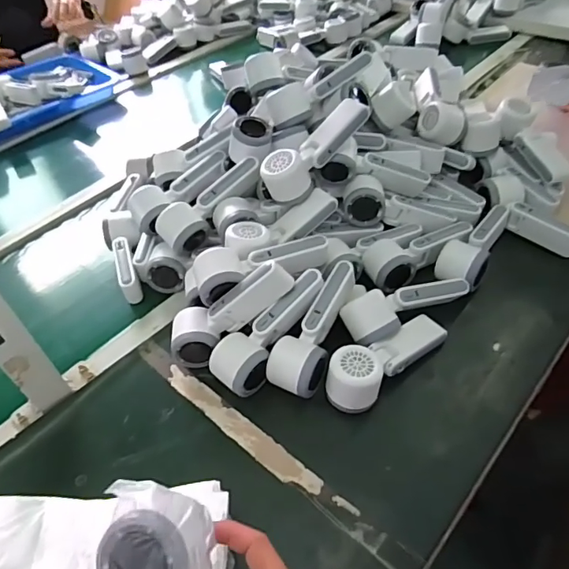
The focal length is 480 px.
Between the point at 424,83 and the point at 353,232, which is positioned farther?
the point at 424,83

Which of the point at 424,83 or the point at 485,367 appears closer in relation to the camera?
the point at 485,367

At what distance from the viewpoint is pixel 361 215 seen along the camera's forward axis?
678mm

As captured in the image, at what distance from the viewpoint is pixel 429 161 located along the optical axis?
72.0 cm

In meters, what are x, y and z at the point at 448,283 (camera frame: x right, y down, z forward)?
(0.204, -0.001, 0.606)

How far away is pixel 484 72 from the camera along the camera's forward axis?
1.070 meters

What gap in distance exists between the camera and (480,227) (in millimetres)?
675

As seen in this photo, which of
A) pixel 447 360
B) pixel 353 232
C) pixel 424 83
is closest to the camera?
pixel 447 360

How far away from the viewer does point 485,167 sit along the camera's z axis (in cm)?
76.9

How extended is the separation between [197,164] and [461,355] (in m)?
0.465

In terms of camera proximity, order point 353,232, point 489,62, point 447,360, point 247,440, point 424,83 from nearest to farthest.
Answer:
point 247,440
point 447,360
point 353,232
point 424,83
point 489,62

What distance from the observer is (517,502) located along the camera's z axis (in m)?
1.117

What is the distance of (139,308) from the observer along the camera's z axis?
0.698 m

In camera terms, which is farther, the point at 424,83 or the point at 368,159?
the point at 424,83

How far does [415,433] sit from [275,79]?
567 millimetres

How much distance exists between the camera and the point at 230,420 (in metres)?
0.543

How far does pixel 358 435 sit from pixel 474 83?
84.1 cm

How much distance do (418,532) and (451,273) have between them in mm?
317

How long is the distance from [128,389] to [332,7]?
1.200m

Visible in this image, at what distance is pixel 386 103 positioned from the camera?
73.1 centimetres

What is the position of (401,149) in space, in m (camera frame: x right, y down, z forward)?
(0.179, -0.207, 0.744)

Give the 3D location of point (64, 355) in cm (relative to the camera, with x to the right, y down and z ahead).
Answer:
(-28.4, 9.2, 62.5)

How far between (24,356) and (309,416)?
1.027 feet
